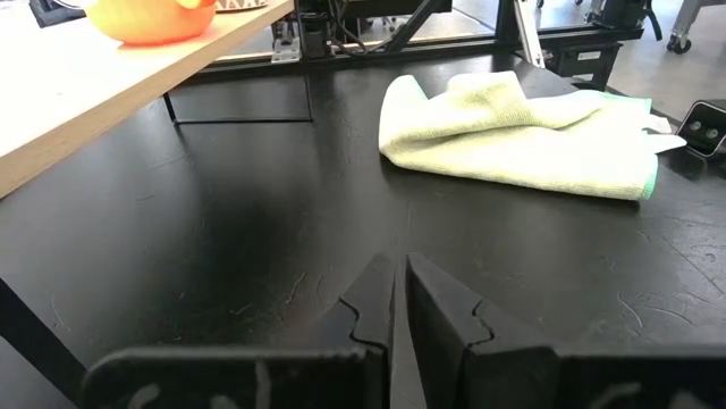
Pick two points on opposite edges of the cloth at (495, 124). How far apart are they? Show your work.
Real span: about 29.8 cm
Edges: (383, 108), (661, 150)
Span in pixels = sqrt((661 - 383)^2 + (150 - 108)^2) = 281 px
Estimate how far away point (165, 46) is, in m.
0.251
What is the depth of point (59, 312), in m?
0.255
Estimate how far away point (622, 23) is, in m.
0.713
